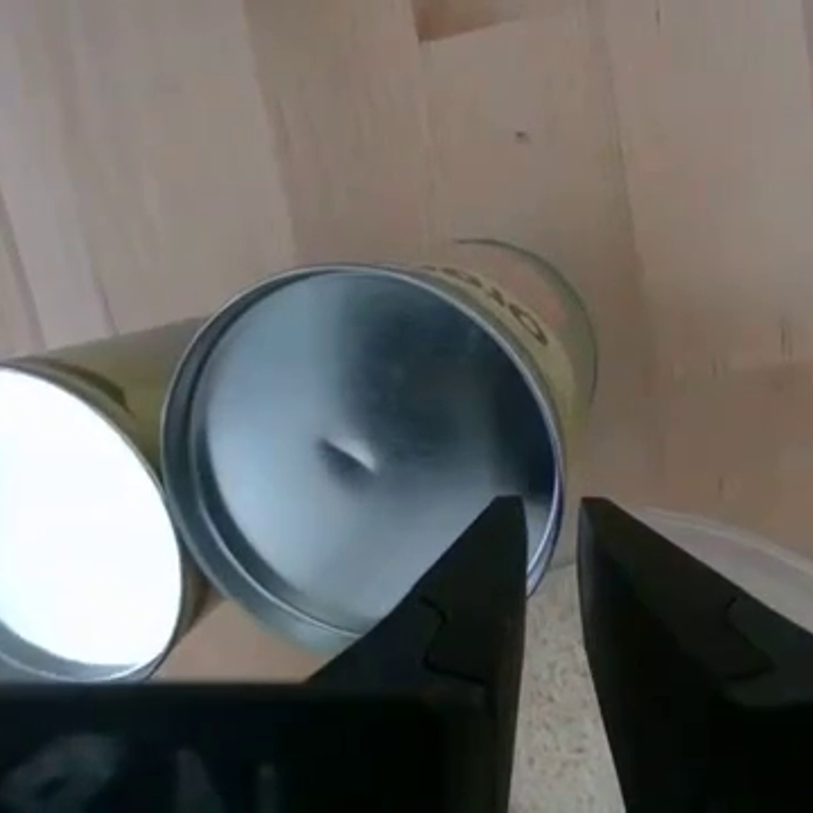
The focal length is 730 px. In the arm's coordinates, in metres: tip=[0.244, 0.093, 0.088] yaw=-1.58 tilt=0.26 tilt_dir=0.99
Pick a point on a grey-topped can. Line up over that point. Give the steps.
Grey-topped can: pixel (382, 391)
Going straight down, the gripper lands at: (607, 395)
Offset right in the picture ~ -0.030 m
Offset up in the picture ~ 0.018 m
Picture right, in the arm's axes = (cos(yaw), sin(yaw)) = (cos(-1.58), sin(-1.58)) = (-0.009, -1.000)
Picture up, in the arm's axes = (-sin(yaw), cos(yaw)) = (1.000, -0.009)
Move = offset right * picture right + offset up * picture up = -0.030 * (-0.009, -1.000) + 0.018 * (1.000, -0.009) = (0.018, 0.030) m
Goal = tip + move = (0.244, 0.093) + (0.018, 0.030) = (0.262, 0.123) m
Distance to move = sqrt(0.018**2 + 0.030**2) = 0.035 m
Already lined up (within 0.02 m)? 0.035 >= 0.02, so no
